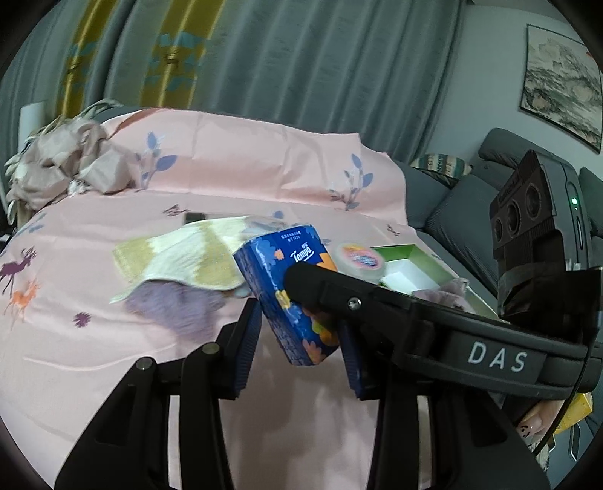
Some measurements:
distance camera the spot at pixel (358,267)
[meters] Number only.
0.225

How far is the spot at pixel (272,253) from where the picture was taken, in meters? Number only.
0.115

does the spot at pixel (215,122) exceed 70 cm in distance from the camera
no

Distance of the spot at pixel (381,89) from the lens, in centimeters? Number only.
100.1

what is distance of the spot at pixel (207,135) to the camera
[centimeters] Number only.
50.3

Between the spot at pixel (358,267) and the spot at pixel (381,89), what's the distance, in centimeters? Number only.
123.5

